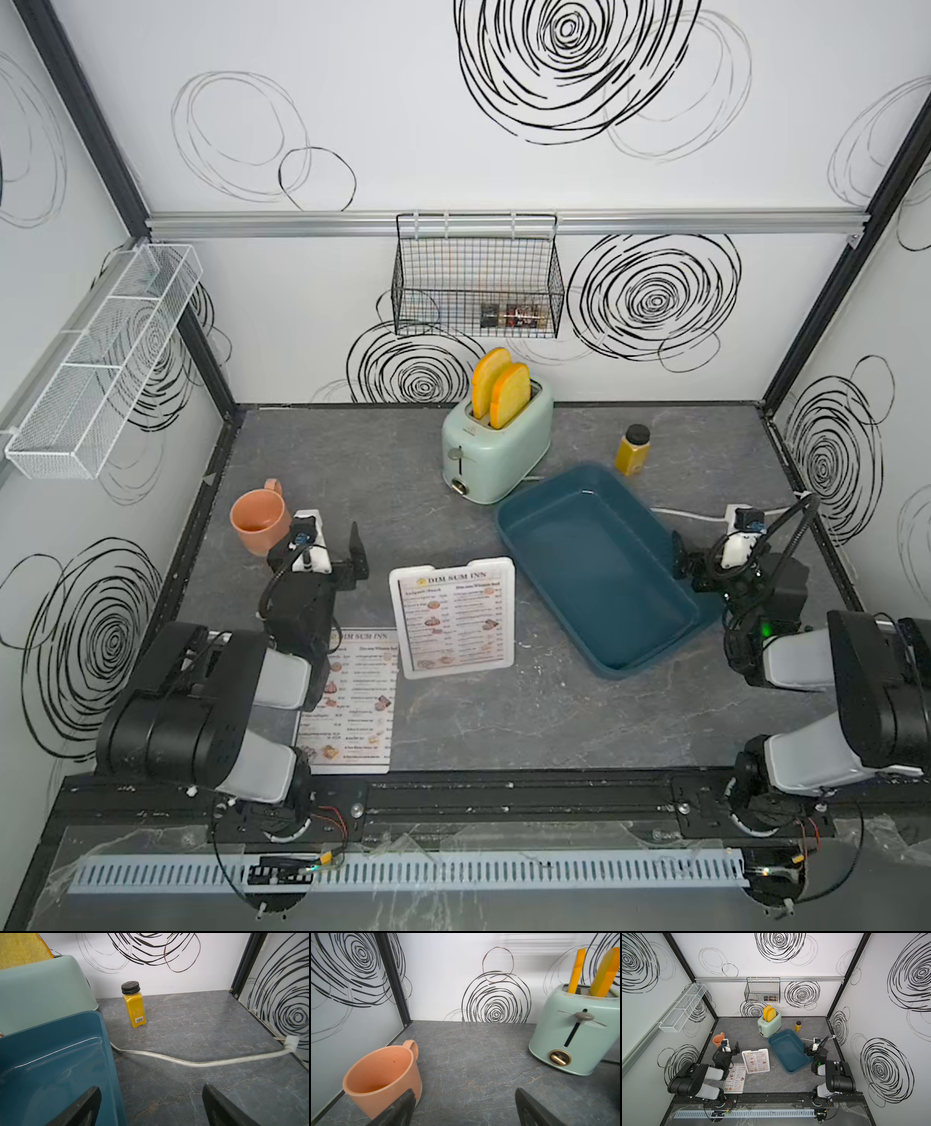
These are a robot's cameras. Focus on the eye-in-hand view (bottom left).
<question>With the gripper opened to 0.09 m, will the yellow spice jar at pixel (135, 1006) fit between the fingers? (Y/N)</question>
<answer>Y</answer>
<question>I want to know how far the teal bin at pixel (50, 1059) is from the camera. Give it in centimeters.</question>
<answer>24.7 cm</answer>
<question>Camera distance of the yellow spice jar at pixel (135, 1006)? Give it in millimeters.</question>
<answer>264 mm</answer>
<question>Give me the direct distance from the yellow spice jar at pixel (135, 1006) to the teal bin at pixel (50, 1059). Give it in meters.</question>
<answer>0.224 m</answer>
